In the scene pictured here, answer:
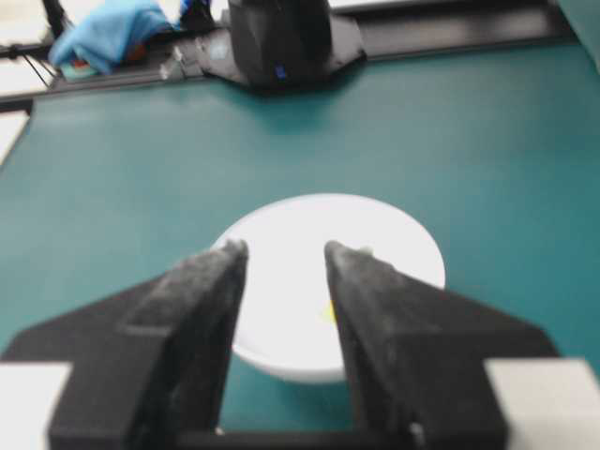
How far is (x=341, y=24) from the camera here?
0.789m

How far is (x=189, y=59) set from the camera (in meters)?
0.775

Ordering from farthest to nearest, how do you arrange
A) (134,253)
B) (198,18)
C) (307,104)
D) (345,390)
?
1. (198,18)
2. (307,104)
3. (134,253)
4. (345,390)

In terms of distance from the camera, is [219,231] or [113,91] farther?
[113,91]

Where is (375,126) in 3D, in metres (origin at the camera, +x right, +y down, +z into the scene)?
(0.084, -0.114, 0.645)

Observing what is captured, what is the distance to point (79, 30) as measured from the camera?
77.6cm

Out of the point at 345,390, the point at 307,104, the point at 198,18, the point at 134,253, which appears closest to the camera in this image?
the point at 345,390

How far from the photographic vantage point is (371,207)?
1.426 feet

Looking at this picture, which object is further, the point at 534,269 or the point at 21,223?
the point at 21,223

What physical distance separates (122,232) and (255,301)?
186mm

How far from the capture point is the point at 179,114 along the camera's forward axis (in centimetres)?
70.0

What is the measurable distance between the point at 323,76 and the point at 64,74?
0.352 m

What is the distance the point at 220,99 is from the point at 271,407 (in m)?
0.433

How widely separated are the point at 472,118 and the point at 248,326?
368mm

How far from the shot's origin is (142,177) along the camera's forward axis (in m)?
0.610

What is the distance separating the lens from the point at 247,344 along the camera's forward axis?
0.386 metres

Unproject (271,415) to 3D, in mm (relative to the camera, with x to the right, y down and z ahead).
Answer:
(-15, 113, 380)

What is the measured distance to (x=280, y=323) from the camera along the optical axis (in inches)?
16.46

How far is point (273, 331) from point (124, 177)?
28.4 cm

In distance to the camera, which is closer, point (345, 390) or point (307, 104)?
point (345, 390)

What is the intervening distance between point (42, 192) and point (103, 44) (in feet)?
0.839

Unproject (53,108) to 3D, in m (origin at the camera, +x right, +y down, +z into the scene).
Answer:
(-0.299, -0.155, 0.750)

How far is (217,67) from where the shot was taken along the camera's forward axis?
726 millimetres
